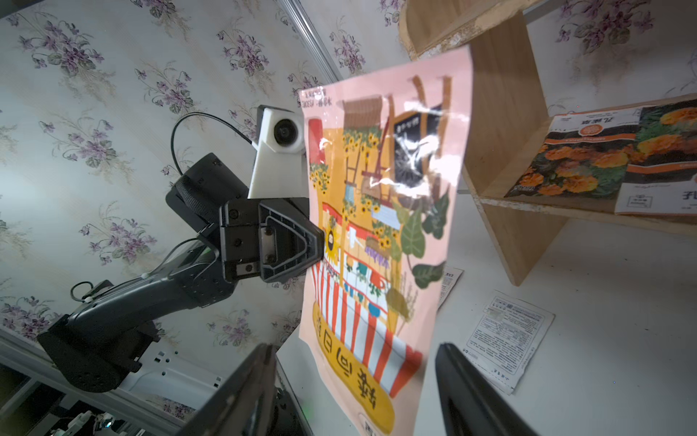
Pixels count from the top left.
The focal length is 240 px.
The point at <564, 130> vs the point at <382, 391>: how much deeper into the scene is the first?
Options: 24.3 centimeters | 48.2 centimeters | 12.3 centimeters | 95.7 centimeters
=> 24.3 centimeters
Depth of the point at <617, 144> from the viewer?
Options: 55.4 centimeters | 29.2 centimeters
=> 29.2 centimeters
what is distance of the point at <155, 88> to the camera
Options: 19.6 centimeters | 42.3 centimeters | 28.8 centimeters | 62.0 centimeters
=> 62.0 centimeters
Which would the camera see as farther away: the point at <150, 207> or the point at <391, 289>?
Options: the point at <150, 207> | the point at <391, 289>
=> the point at <150, 207>
quick q: the point at <205, 22> under 150 centimeters from the cam?
Options: No | Yes
=> Yes
